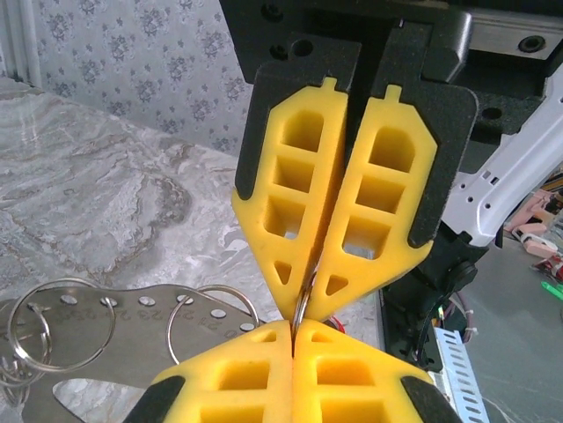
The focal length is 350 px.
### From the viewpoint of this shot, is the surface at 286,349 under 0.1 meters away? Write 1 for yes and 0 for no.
1

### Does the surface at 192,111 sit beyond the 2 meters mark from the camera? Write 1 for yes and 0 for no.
0

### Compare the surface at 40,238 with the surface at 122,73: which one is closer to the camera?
The surface at 40,238

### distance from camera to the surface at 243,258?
0.461 meters

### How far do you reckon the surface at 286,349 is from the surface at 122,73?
0.752 meters

